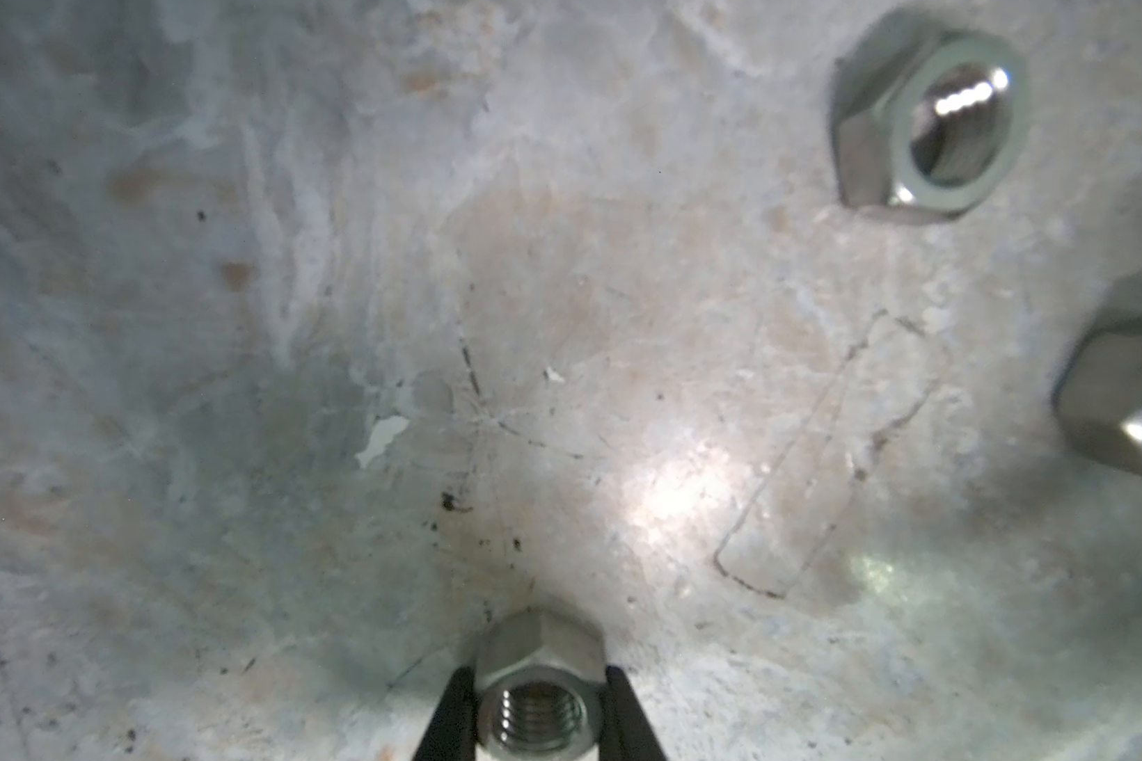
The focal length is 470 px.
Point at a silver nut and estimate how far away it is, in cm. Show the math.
Location: (542, 658)
Endpoints: (475, 685), (599, 694)
Size in the image = √((599 - 475)² + (694 - 685)²) = 124 px
True size ≈ 2.2 cm
Depth = focal length × true size / size in the image = 470 × 2.2 / 124 = 8.3 cm
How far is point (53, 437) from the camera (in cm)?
7.8
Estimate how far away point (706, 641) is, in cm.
9.8
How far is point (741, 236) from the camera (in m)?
0.08
